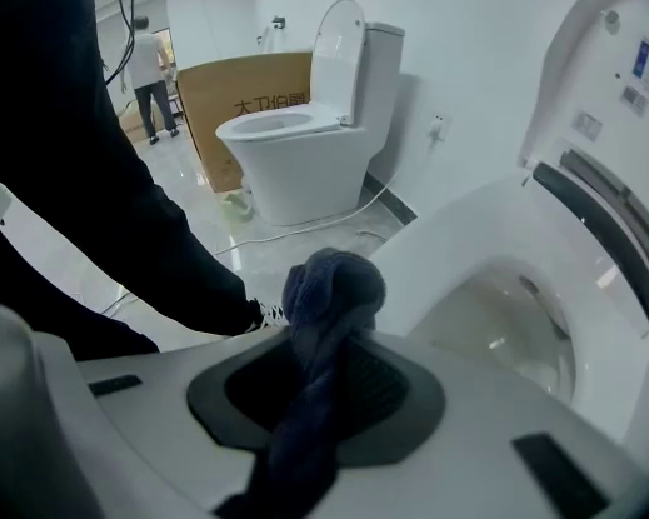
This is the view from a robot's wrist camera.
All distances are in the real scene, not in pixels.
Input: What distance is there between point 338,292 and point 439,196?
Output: Estimated: 711mm.
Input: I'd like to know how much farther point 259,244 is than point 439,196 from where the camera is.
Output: It's 142mm farther away.
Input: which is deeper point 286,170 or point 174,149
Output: Point 174,149 is the more distant one.
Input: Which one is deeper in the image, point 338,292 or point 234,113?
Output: The more distant is point 234,113.
